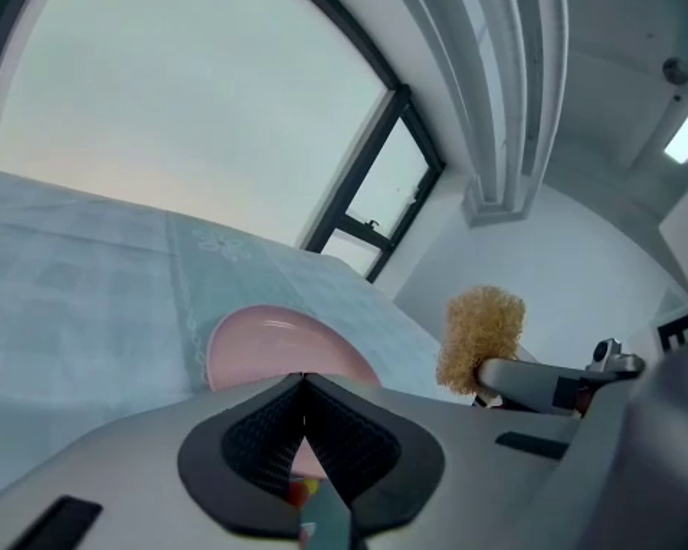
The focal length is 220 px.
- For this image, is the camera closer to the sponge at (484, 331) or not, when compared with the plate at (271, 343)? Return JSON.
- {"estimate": true}
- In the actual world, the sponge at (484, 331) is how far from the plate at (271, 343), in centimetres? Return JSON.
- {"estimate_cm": 25.7}
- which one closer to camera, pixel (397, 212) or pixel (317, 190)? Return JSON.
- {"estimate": "pixel (317, 190)"}
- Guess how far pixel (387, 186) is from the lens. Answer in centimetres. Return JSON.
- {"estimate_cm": 146.2}
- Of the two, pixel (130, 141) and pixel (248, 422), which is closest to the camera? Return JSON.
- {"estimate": "pixel (248, 422)"}
